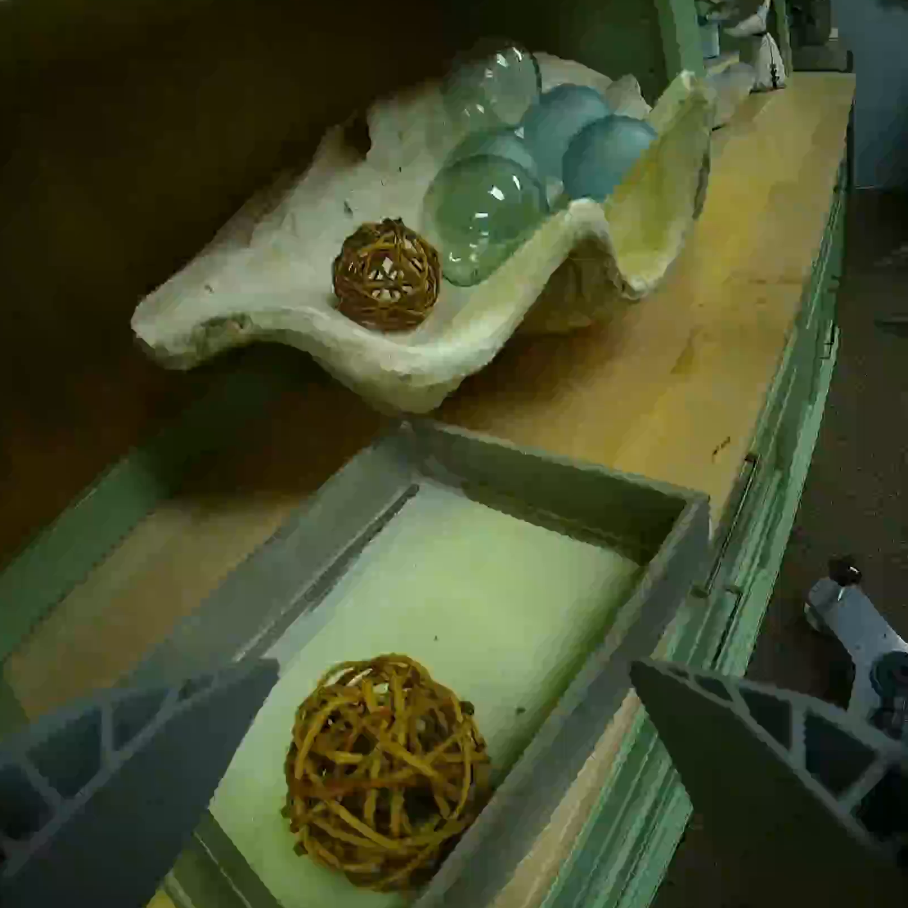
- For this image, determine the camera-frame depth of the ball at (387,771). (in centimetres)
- ~17.8 cm
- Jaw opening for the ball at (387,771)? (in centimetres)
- ~7.4 cm
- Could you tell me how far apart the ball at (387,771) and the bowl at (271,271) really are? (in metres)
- ~0.361 m
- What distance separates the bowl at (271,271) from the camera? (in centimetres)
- ~39.3 cm
